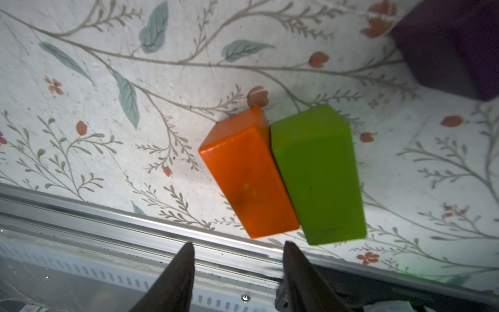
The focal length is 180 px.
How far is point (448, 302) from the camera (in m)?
0.148
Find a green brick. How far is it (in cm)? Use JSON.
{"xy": [318, 175], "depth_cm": 7.5}
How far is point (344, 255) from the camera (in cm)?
14.0
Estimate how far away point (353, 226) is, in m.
0.085
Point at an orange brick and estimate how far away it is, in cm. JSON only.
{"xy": [250, 175], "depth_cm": 8.0}
